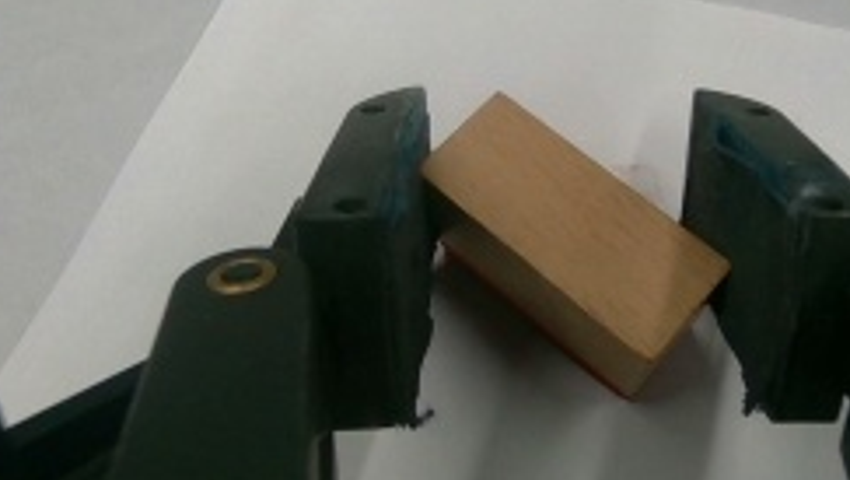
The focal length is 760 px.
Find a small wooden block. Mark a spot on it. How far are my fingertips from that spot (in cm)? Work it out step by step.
Where the fingertips would meet: pixel (555, 174), depth ≈ 10.8 cm
Small wooden block: pixel (571, 240), depth ≈ 8.3 cm
Forward = object depth - fingertip depth = 8.3 - 10.8 = -2.5 cm
Right of the fingertips ≈ 0.1 cm
Down from the fingertips ≈ 0.8 cm
Straight-line distance = √(forward² + right² + down²) = √((-2.5)² + 0.1² + 0.8²) = 2.6 cm
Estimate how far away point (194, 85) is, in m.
0.123
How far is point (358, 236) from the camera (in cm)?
7.2
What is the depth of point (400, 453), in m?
0.098
